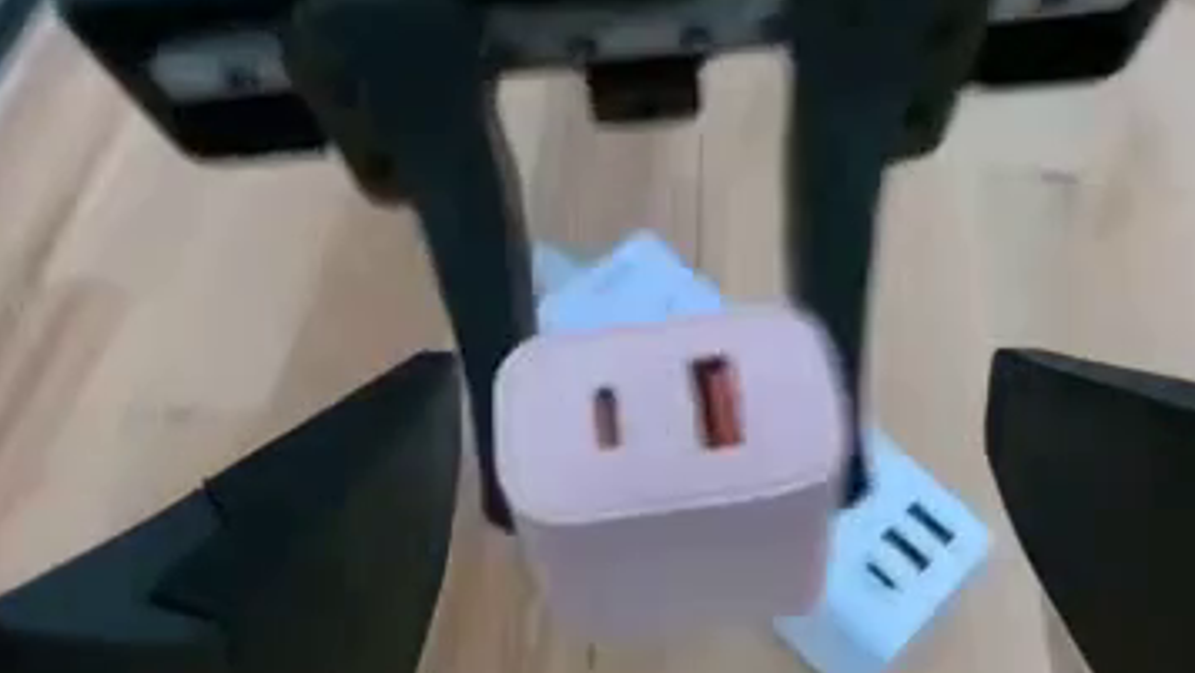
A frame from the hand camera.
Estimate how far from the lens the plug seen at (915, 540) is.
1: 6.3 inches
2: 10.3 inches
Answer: 2: 10.3 inches
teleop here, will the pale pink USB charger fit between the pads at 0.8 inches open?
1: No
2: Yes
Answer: 1: No
